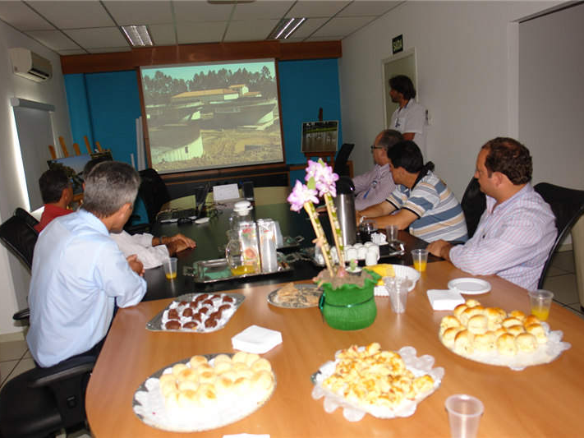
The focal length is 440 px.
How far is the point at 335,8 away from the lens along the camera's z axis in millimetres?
5346

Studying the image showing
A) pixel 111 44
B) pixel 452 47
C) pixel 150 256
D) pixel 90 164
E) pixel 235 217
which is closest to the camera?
pixel 150 256

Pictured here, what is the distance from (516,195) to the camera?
1.91m

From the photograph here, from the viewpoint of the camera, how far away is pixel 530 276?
6.17ft

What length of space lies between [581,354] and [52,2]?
4914 mm

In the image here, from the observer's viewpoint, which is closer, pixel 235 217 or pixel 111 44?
pixel 235 217

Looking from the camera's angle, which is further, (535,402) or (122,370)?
(122,370)

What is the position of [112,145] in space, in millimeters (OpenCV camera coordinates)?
(-3014, -1244, 7373)

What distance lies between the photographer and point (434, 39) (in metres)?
4.79

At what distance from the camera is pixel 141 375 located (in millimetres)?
1222

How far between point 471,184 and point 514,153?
0.86 m

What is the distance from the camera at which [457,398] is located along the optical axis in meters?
0.87

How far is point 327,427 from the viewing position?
0.96m

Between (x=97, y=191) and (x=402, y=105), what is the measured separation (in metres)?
4.29

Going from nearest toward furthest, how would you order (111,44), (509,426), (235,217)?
(509,426), (235,217), (111,44)

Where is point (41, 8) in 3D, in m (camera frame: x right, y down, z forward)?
(-2.48, -2.08, 4.33)

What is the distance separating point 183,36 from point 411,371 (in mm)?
6215

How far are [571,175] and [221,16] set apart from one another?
421 centimetres

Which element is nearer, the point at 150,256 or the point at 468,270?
the point at 468,270

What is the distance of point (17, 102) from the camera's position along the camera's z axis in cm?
453

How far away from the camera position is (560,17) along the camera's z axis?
403 centimetres

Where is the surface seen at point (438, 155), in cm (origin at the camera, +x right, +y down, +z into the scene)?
(167, -72, 503)

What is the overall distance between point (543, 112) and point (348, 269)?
3.58 meters
